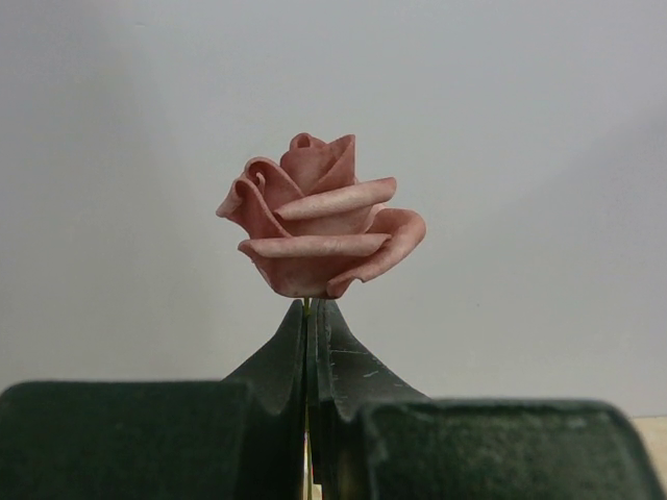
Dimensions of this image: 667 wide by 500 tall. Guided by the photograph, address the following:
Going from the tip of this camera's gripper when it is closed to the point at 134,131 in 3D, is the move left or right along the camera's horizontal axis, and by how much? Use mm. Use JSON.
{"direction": "left", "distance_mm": 140}

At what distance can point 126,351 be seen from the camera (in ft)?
1.31

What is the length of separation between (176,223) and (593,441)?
363 mm

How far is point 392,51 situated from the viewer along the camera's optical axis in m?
0.35

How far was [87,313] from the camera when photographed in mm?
374

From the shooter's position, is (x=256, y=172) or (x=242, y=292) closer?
(x=256, y=172)

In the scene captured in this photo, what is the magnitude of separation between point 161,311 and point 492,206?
326 mm

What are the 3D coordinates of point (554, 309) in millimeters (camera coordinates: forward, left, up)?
(532, -256, -70)

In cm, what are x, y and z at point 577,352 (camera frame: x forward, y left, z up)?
(57.6, -30.7, -12.9)

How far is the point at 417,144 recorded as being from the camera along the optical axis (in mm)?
391

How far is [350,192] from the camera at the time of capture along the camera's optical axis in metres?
0.11

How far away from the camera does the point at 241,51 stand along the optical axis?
0.32 m

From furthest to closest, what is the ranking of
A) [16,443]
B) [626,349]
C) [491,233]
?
[626,349] → [491,233] → [16,443]

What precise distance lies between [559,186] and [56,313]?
0.48 metres

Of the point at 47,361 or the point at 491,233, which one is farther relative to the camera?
the point at 491,233

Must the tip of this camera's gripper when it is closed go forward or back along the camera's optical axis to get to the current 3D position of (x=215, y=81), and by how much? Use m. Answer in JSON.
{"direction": "forward", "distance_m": 0.175}

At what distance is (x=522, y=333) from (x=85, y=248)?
18.40 inches

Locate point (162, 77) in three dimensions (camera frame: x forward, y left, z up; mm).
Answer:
(313, 122, 122)

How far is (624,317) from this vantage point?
1.872 ft

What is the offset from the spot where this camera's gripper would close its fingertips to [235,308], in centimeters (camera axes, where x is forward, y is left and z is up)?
(26.4, 8.5, -3.5)

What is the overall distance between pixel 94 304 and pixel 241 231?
140 mm

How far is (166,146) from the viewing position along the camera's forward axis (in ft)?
1.09

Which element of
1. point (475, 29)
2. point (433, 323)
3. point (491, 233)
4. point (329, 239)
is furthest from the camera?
point (433, 323)

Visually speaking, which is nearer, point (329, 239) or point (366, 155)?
point (329, 239)

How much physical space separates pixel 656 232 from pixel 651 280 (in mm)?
69

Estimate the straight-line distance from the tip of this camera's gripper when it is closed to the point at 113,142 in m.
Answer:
0.25

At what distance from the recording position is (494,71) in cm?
38.2
